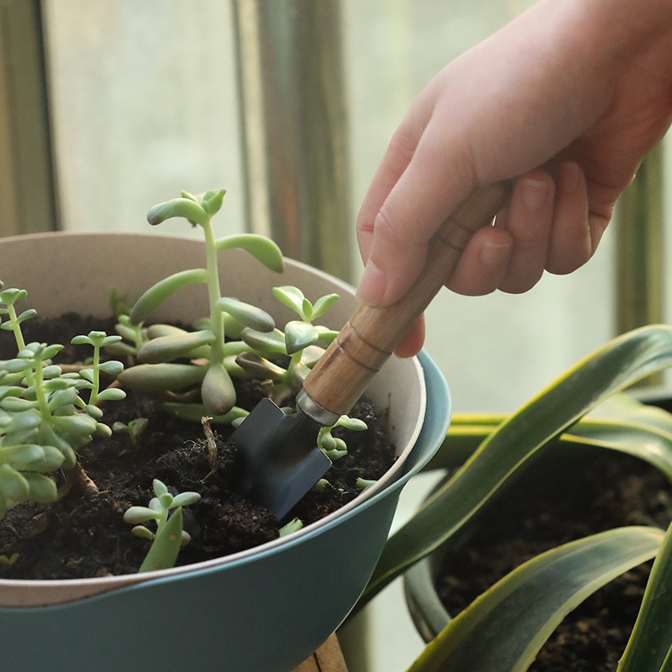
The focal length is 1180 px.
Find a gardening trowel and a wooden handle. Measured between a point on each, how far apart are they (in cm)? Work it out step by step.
Gardening trowel: at (348, 371), depth ≈ 42.2 cm
Wooden handle: at (402, 313), depth ≈ 42.5 cm
Gap across the image ≈ 2.9 cm
Depth gap = 42.5 − 42.2 = 0.3 cm
Total distance = √(gap across the image² + depth gap²) = √(2.9² + 0.3²) = 2.9 cm
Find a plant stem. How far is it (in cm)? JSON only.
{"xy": [213, 295], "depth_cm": 47.3}
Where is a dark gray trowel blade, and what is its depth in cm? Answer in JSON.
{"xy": [278, 457], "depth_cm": 43.4}
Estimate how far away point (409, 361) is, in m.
0.465
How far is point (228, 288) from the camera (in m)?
0.537
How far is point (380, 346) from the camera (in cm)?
42.3
